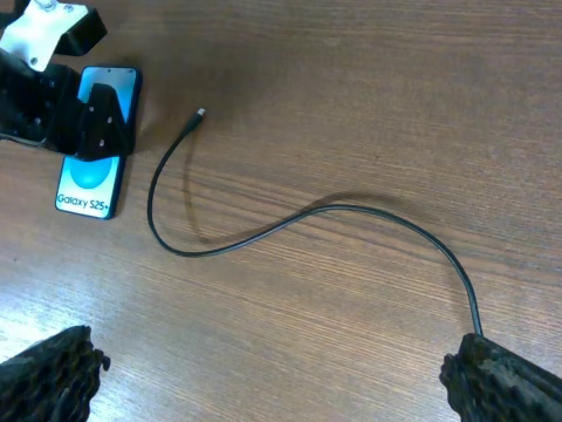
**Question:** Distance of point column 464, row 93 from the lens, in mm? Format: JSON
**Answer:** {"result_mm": 303}

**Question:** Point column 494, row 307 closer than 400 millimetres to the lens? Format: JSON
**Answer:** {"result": true}

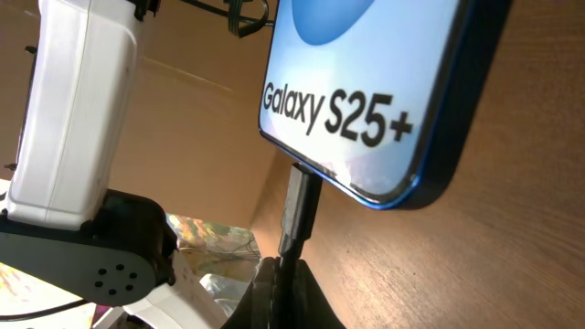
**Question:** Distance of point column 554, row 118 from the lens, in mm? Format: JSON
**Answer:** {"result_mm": 270}

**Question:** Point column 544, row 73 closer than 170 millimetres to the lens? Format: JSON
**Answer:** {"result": false}

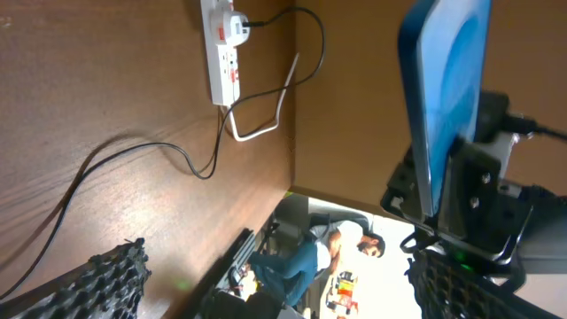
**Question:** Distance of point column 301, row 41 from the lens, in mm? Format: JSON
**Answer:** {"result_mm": 828}

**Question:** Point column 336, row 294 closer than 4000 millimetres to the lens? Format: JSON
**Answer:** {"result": true}

